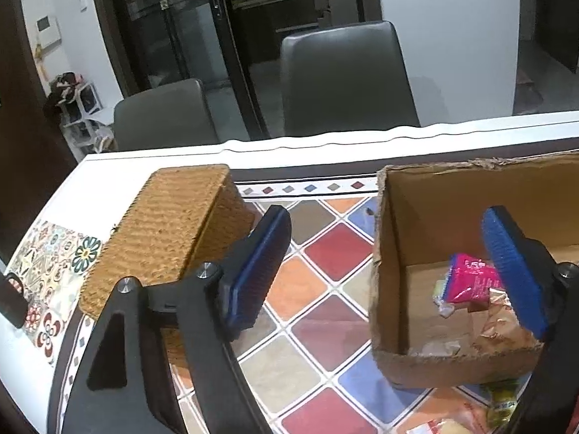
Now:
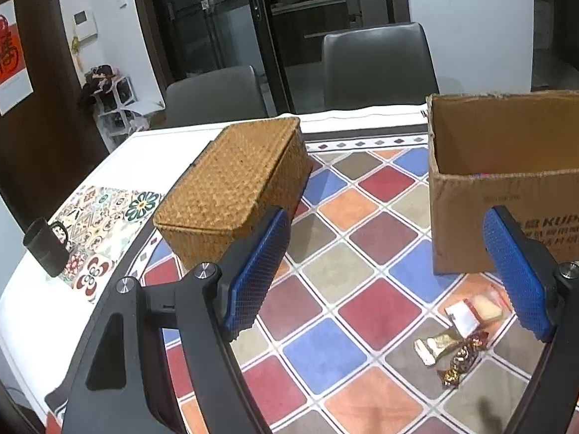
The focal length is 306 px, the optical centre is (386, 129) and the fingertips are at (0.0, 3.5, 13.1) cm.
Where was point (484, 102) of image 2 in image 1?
[465, 173]
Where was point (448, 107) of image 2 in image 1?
[410, 183]
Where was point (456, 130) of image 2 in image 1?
[423, 207]
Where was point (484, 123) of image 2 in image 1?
[464, 198]
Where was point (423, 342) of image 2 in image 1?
out of view
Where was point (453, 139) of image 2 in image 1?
[418, 217]
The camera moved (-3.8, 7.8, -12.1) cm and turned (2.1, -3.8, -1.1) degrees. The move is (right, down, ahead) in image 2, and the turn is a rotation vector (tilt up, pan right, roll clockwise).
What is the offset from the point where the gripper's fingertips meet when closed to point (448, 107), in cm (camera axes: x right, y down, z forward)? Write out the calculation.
In image 1: (410, 183)
Lens distortion: small
With the camera's turn undone = (410, 183) rotated by (-2.1, 3.8, 1.1) degrees = (430, 196)
Disparity in y = 196 - 107 = 89 px
Pixels from centre = 196 - 129 = 67 px
Depth = (focal length * move down - pixels from centre * move ahead) / disparity = (306 * 7.8 - 67 * (-12.1)) / 89 = (2386.8 - (-810.7)) / 89 = 3197.5 / 89 = 35.9 cm
Right of the camera = (x - centre x) * depth / focal length = (448 - 386) * 35.9 / 306 = 7.3 cm
Down from the camera = (y - centre y) * depth / focal length = (107 - 129) * 35.9 / 306 = -2.6 cm
Offset = (right, down, depth) - fingertips = (7.3, -2.6, 35.9) - (0.0, 3.5, 13.1) = (7.3, -6.1, 22.8) cm
Between the fingers? no
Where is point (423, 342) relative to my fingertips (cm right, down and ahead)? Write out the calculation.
In image 1: out of view, so can't triangulate
Estimated depth: about 24.3 cm
Right of the camera: about 3.6 cm
Down from the camera: about 20.7 cm
Offset = (right, down, depth) - fingertips = (3.6, 20.7, 24.3) - (0.0, 3.5, 13.1) = (3.6, 17.2, 11.2) cm
Between the fingers? no
